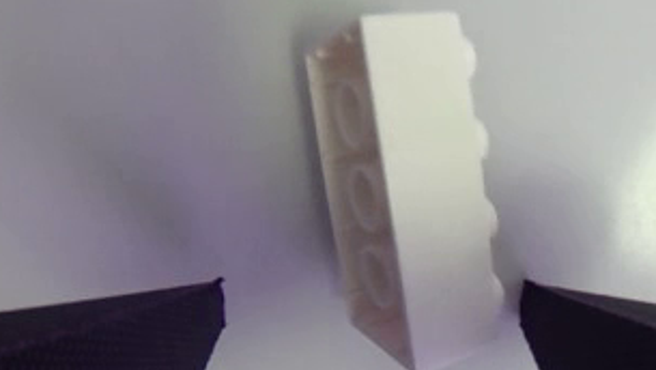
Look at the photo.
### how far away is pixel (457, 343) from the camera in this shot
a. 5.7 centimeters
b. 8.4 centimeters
b

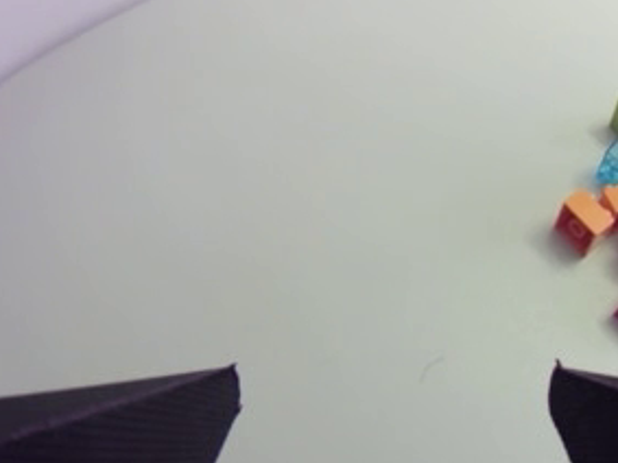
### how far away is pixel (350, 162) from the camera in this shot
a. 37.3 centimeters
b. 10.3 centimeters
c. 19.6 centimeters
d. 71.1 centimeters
a

